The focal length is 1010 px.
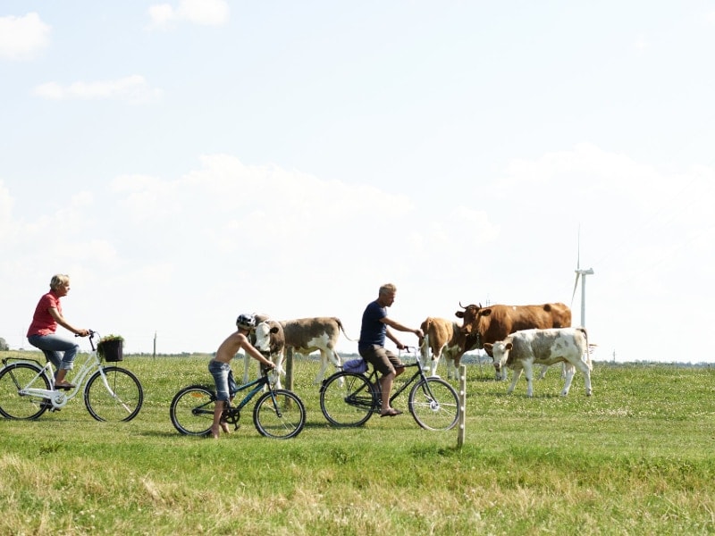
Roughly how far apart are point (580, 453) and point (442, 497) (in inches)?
129

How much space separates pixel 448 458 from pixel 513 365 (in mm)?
13630

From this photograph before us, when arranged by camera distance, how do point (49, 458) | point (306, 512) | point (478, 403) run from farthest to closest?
point (478, 403) > point (49, 458) > point (306, 512)

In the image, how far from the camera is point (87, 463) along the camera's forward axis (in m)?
14.9

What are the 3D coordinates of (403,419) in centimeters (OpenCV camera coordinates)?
(90, 296, 1969)

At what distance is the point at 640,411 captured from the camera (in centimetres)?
2358

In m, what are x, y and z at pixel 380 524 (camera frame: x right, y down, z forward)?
(0.28, 3.14, 12.33)

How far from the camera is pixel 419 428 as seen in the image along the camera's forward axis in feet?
61.2

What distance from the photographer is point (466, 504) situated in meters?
13.7

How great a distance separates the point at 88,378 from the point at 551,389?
48.1 ft

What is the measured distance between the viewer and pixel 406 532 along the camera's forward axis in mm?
12055

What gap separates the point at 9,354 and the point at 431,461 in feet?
133

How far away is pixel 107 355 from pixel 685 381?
2103cm

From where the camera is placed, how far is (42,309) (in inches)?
709

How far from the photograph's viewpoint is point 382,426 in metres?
18.8

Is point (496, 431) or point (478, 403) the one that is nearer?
point (496, 431)

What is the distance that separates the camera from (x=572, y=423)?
20859mm

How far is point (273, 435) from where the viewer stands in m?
17.3

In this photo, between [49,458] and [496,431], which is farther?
[496,431]

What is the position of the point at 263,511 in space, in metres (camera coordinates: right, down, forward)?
(-1.22, 3.14, 13.02)

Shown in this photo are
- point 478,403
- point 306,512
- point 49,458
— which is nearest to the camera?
point 306,512

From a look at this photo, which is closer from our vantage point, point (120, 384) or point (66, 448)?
point (66, 448)

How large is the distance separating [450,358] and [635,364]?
1612cm
